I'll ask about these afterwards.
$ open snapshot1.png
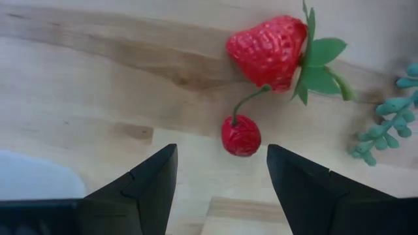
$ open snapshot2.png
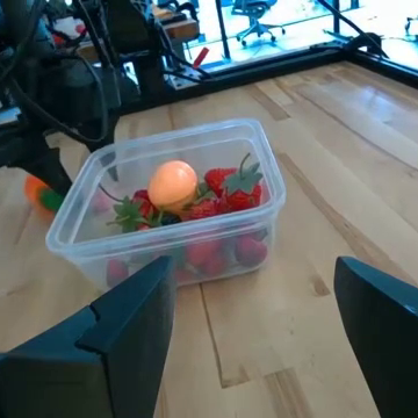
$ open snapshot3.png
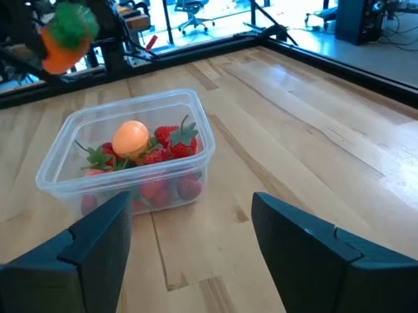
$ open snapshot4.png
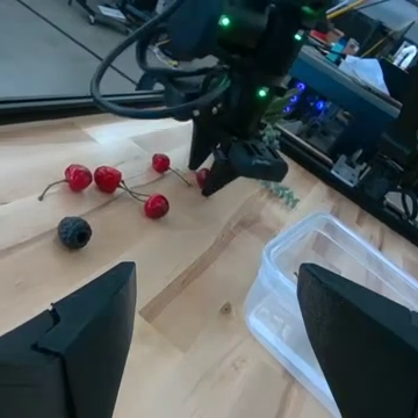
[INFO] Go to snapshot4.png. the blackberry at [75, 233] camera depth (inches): 10.9
